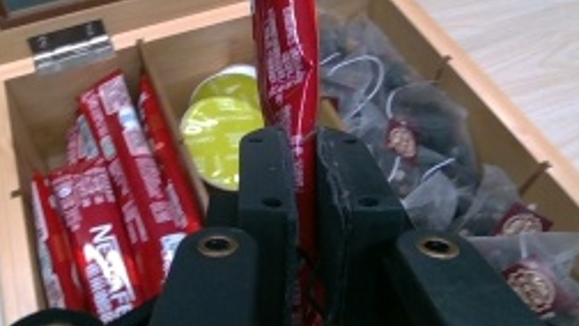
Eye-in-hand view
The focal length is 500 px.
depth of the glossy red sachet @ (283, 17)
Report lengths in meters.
0.104

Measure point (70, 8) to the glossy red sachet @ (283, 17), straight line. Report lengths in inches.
7.2

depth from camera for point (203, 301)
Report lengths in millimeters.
60

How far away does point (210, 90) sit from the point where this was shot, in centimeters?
26.4

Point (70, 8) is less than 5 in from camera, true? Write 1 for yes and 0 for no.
0

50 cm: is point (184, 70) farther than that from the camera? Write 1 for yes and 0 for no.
0

